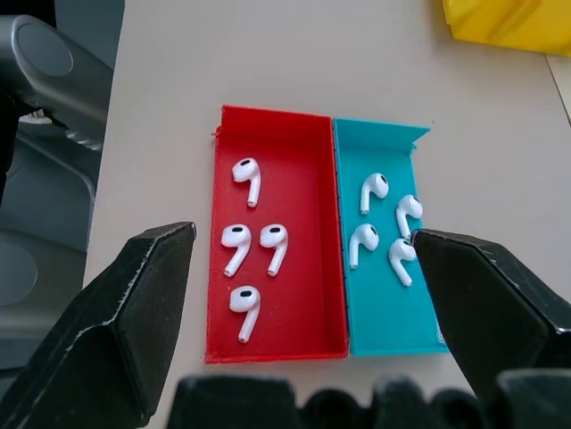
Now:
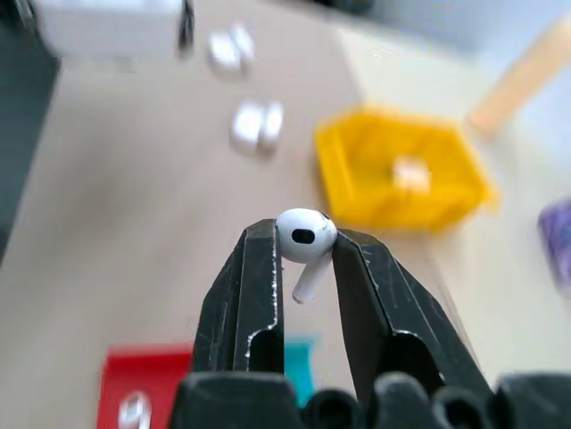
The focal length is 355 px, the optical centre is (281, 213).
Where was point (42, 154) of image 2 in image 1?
out of view
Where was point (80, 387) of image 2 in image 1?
[200, 149]
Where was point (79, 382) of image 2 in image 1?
[199, 145]
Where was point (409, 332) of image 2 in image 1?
on the gripper
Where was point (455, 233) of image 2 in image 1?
out of view
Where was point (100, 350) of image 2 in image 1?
[214, 124]
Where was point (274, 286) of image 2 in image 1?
on the gripper
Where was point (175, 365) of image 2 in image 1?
[281, 139]
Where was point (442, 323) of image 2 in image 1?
on the gripper
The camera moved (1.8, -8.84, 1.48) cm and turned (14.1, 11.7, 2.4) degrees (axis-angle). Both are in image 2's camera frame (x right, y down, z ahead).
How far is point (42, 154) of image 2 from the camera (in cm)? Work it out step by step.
In image 1: out of view, so can't triangulate
Depth by eye ≈ 29.5 cm
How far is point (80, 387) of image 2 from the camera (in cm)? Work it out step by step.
In image 1: (200, 149)
Lens distortion: small
Without the rotation = (200, 149) rotated by (-14.1, -11.7, -2.4) degrees = (119, 241)
Shift in y = 241 - 387 = -146 px
Pixels from centre = 241 - 213 = 28 px
Depth = (focal length × move down - pixels from centre × move ahead) / shift = (355 × (-8.84) - 28 × 1.48) / (-146) = (-3138.2 - 41.44) / (-146) = -3179.64 / (-146) = 21.8 cm
